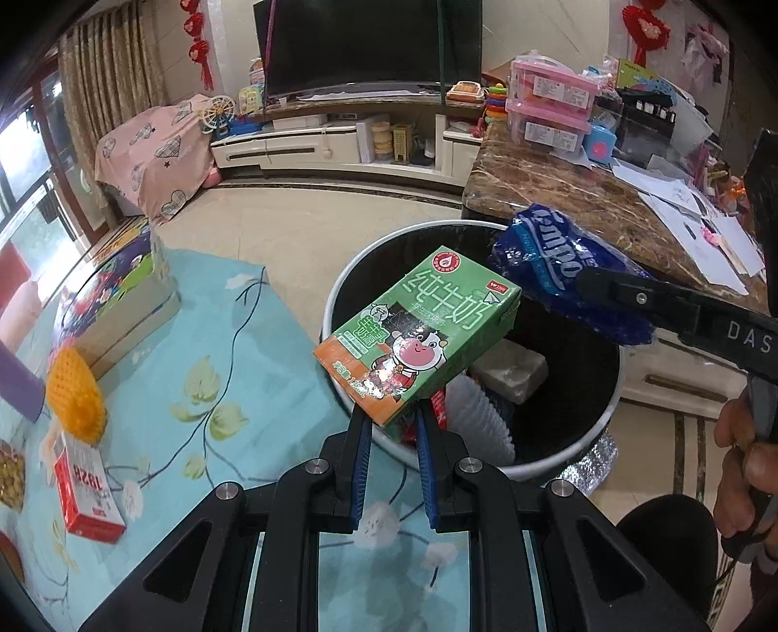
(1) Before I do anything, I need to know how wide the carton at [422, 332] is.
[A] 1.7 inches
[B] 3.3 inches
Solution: [A] 1.7 inches
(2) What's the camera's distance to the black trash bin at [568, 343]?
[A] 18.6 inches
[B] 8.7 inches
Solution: [B] 8.7 inches
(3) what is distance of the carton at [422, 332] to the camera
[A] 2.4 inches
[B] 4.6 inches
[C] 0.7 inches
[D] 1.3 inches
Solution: [B] 4.6 inches
